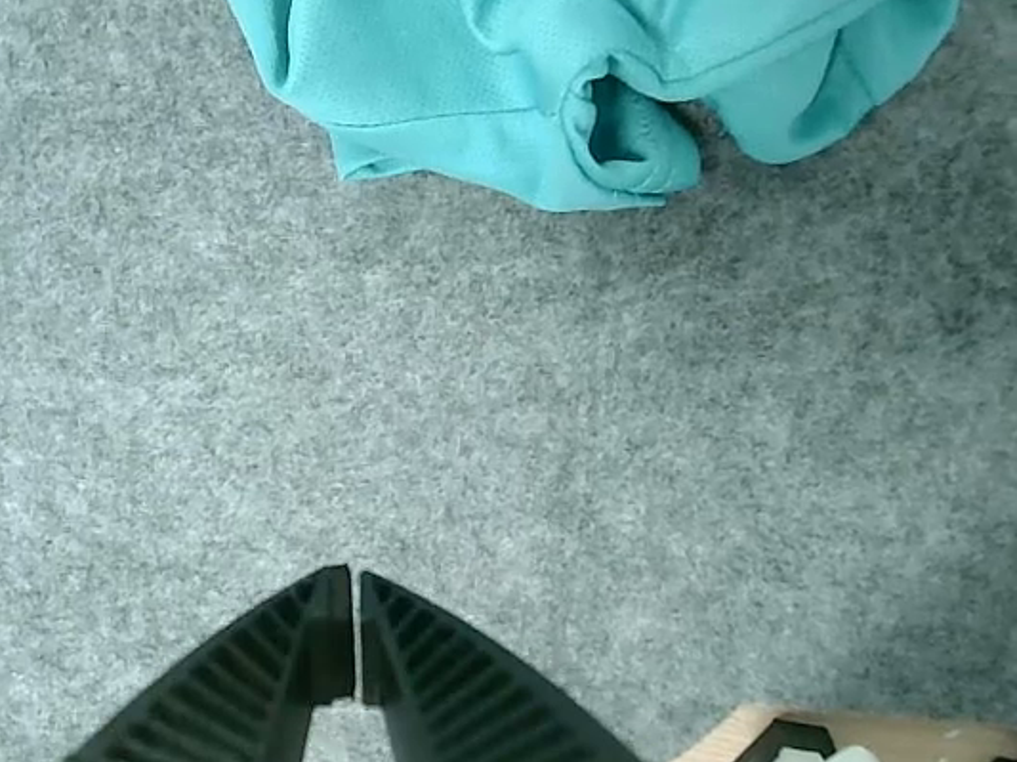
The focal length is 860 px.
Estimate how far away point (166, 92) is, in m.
0.244
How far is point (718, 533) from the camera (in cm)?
22.8
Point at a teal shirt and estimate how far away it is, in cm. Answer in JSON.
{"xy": [560, 71], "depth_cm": 18.0}
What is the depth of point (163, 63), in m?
0.243
